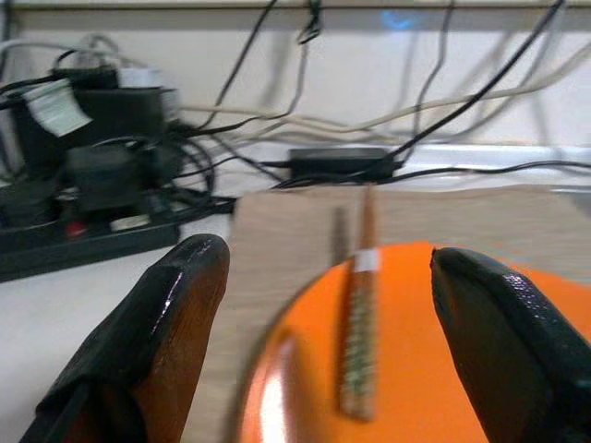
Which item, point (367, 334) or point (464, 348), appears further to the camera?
point (367, 334)

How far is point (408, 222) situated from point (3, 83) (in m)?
0.509

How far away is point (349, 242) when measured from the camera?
0.986ft

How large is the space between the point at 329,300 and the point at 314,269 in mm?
48

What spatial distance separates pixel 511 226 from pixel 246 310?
26.3cm

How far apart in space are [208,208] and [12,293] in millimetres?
176

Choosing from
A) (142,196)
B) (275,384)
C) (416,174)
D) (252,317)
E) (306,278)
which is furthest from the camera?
(416,174)

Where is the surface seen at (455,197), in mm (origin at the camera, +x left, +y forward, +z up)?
(-174, 412, 24)

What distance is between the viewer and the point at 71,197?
29.4 cm

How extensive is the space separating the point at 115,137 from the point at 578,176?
1.936ft

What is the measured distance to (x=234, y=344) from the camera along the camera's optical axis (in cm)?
19.8

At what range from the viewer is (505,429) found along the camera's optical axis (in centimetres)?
6.8

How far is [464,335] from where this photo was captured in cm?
8.3

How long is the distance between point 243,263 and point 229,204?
0.120m

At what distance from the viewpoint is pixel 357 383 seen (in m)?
0.162

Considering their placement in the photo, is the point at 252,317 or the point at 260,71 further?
the point at 260,71

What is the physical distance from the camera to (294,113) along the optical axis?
0.514 meters

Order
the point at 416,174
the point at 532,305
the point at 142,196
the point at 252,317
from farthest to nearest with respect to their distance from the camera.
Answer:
1. the point at 416,174
2. the point at 142,196
3. the point at 252,317
4. the point at 532,305

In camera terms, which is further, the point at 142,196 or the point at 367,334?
the point at 142,196

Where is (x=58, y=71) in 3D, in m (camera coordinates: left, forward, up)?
(0.278, 0.433, 0.173)

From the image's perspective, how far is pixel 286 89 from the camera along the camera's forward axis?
1.652ft

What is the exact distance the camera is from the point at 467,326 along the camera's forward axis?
8.1 centimetres

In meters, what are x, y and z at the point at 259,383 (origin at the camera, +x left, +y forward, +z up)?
(0.017, 0.163, -0.072)
